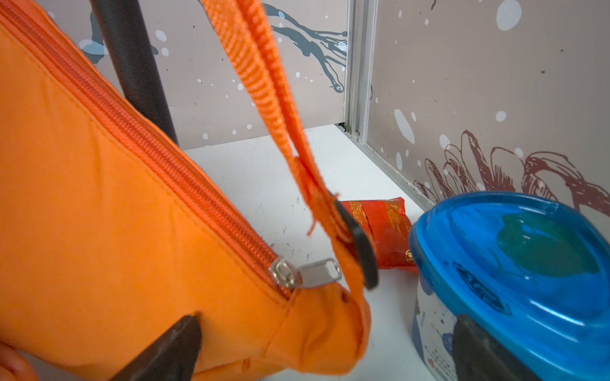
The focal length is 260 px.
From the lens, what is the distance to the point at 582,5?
160mm

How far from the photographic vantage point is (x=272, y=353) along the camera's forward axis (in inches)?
3.41

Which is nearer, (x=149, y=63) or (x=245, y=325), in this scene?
(x=245, y=325)

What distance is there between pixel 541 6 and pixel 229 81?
41.4cm

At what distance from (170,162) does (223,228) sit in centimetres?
3.7

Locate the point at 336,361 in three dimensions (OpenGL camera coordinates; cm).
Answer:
(1.0, -5.0, -8.1)

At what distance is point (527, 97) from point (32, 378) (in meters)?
0.39

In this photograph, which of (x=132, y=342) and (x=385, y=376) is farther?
(x=385, y=376)

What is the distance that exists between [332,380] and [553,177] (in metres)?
0.24

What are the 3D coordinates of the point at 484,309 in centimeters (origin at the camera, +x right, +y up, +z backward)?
(8.0, -5.0, -11.0)

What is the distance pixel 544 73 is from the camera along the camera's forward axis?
0.634 feet

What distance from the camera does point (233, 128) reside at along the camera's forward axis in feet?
1.61

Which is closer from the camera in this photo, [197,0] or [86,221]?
[86,221]

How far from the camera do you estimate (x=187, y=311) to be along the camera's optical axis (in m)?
0.11

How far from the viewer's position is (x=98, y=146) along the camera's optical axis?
11.5cm

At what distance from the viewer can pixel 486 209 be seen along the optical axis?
0.482 feet

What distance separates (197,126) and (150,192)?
39.6 cm

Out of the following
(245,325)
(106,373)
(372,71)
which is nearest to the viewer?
(245,325)

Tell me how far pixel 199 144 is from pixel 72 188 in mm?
383

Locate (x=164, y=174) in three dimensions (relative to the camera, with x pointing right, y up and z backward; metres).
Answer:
(-0.057, 0.006, -0.110)

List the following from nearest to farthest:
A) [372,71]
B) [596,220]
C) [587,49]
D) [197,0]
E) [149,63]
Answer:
[149,63]
[587,49]
[596,220]
[197,0]
[372,71]

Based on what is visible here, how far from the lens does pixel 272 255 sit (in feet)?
0.32

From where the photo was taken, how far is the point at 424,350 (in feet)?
0.58
